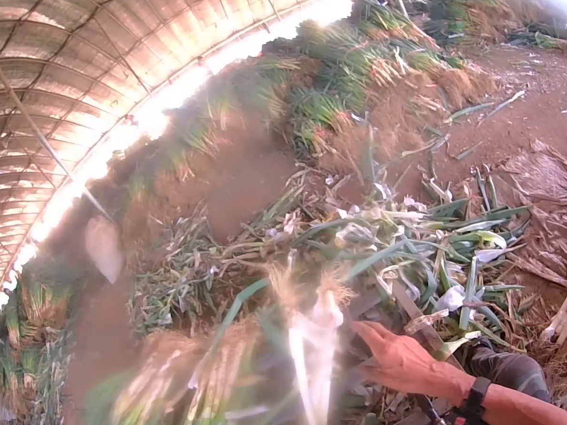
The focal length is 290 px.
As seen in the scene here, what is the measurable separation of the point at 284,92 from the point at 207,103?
66.3cm

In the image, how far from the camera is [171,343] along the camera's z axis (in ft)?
2.67

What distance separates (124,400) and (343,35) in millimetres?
2396

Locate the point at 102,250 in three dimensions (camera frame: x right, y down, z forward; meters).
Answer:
(-1.714, 0.290, 2.349)

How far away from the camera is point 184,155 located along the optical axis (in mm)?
2407

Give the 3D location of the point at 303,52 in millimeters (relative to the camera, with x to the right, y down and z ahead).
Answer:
(136, -1388, 2255)

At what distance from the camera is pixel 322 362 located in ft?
1.50

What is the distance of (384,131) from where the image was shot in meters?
1.50

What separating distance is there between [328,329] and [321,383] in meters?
0.10

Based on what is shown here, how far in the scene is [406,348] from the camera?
0.35 meters

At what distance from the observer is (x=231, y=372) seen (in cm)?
70.5

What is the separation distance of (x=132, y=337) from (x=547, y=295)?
221.2cm

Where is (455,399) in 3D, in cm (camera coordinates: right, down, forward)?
(22.1, 23.9, 27.3)

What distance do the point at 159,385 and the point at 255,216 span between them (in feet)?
3.71

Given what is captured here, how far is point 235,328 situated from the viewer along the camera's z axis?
2.525 ft

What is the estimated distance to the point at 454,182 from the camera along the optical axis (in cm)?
117.1

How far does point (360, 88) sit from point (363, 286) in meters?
1.35

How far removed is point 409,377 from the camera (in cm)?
32.6
